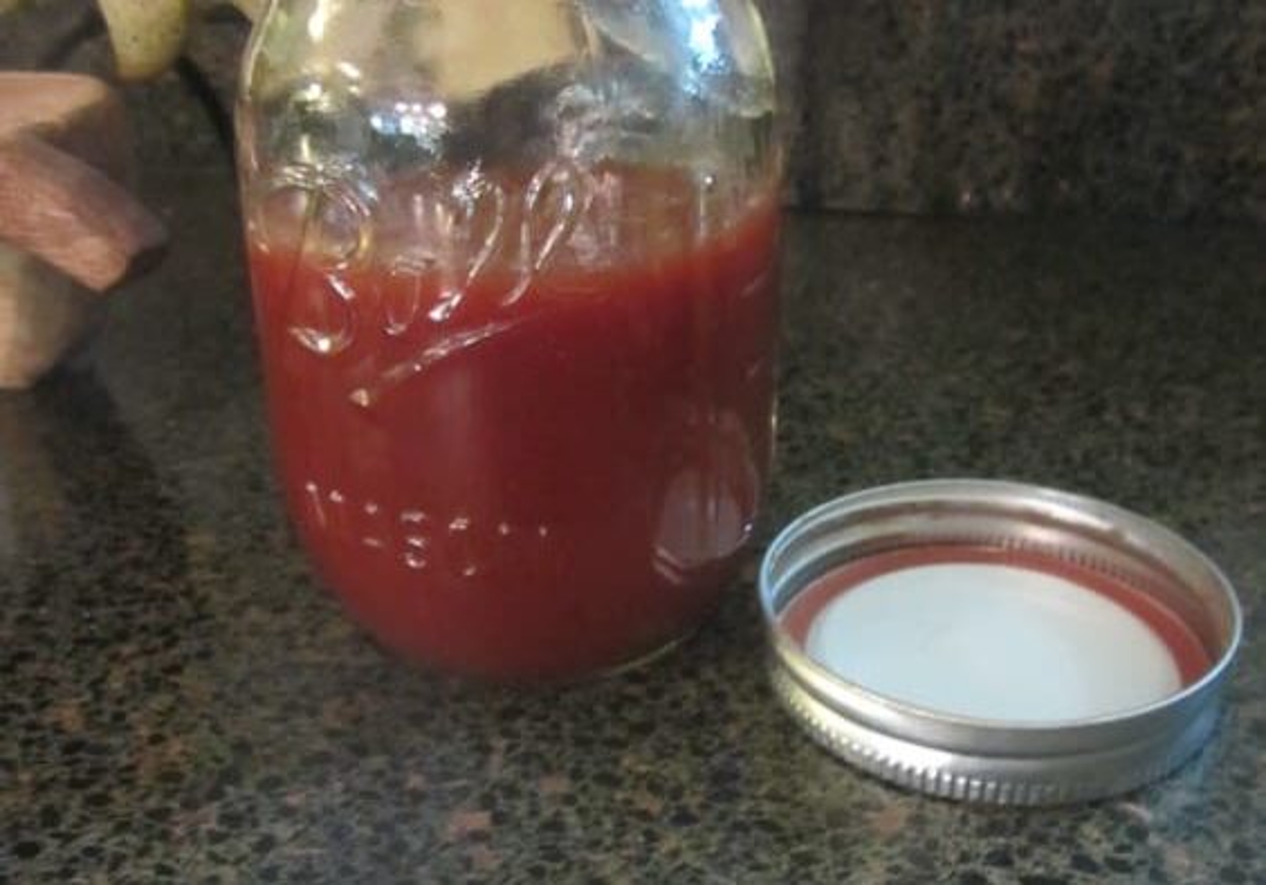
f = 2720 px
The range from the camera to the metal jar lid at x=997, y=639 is 40 cm.
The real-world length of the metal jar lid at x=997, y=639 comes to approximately 7 cm.
